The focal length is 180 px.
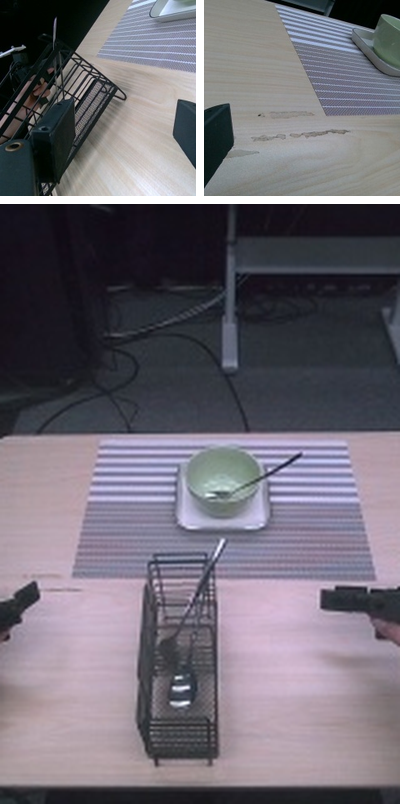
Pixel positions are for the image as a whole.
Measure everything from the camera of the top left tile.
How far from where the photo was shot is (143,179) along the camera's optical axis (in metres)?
0.186

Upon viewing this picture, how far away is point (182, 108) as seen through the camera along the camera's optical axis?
0.300ft

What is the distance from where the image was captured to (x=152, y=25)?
325 mm

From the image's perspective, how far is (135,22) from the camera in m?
0.386

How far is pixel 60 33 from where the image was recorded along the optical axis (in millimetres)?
1156

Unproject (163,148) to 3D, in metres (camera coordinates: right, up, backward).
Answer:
(0.070, -0.054, -0.185)

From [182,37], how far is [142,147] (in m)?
0.166

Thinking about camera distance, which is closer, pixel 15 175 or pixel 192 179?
pixel 15 175

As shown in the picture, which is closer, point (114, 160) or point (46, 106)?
point (114, 160)

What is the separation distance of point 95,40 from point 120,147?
1.220 ft

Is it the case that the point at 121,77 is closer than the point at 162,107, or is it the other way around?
the point at 162,107

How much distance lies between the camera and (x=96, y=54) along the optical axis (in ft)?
1.518

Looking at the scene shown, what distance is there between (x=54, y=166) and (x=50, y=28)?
3.871 ft

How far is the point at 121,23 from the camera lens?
44.2cm

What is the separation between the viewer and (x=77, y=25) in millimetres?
1186

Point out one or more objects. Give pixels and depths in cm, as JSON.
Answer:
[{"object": "basket", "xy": [90, 106], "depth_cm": 33.8}]

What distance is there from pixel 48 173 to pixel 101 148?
0.640 ft

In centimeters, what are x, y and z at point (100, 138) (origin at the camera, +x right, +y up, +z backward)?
(0.4, -6.3, -27.7)
